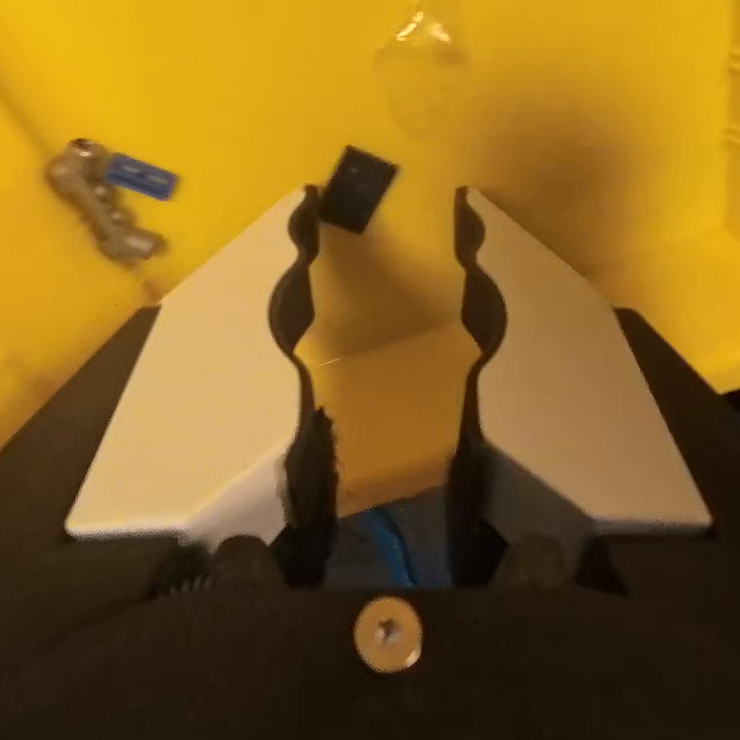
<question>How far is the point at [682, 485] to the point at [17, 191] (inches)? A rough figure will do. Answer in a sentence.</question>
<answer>I'd say 6 inches.</answer>
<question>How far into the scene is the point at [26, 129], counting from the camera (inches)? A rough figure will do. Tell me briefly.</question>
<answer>Somewhere near 5 inches.</answer>
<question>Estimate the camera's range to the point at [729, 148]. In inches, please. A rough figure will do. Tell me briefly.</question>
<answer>6 inches.</answer>
